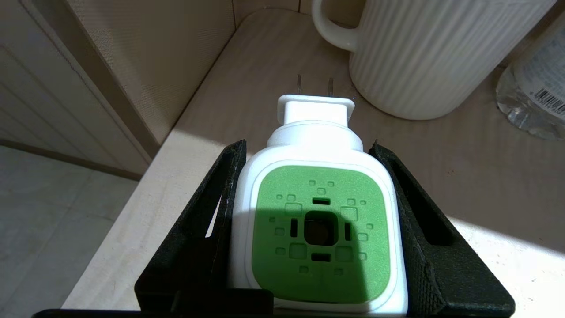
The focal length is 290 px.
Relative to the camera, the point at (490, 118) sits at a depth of 210 mm.
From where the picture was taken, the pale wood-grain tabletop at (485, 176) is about 187 mm away.
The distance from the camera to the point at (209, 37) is 207 mm.
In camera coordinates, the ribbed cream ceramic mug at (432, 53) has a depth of 155 mm.
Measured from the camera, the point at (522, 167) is 192 mm away.
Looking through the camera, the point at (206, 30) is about 200 mm away.
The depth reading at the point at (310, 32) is 247 mm.
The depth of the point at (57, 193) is 938 mm.
